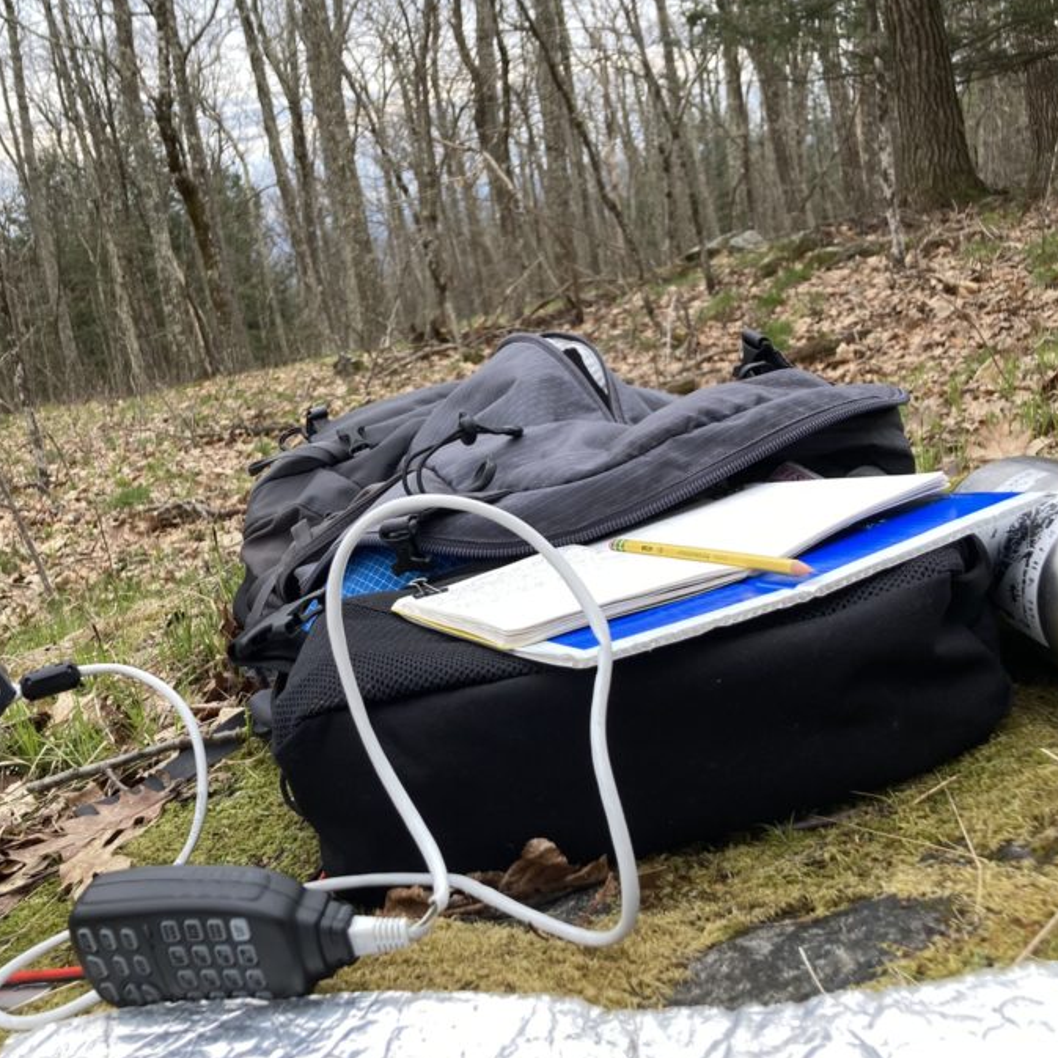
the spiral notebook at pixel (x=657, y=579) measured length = 25 cm.
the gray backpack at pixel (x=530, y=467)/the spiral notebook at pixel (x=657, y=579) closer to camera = The spiral notebook.
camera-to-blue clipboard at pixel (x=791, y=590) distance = 51 cm.
